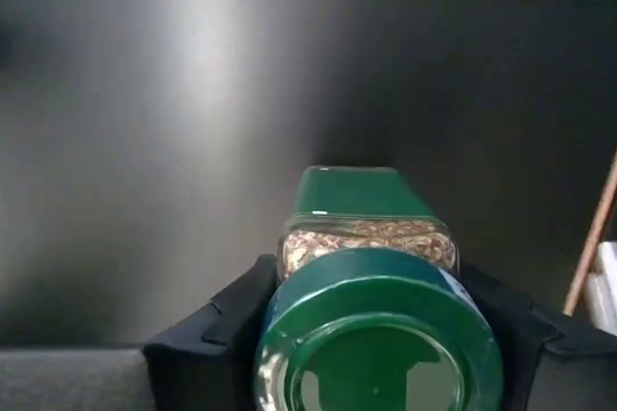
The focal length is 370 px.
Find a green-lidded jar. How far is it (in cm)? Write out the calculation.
Position in the image: (378, 335)
Edges: (265, 329), (490, 329)
Apparent size = 490 - 265 = 225 px
Physical size ≈ 3.9 cm
Depth = focal length × physical size / apparent size = 370 × 3.9 / 225 = 6.4 cm
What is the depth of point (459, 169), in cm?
17.6
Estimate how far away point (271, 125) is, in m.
0.170
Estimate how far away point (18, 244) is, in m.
0.192
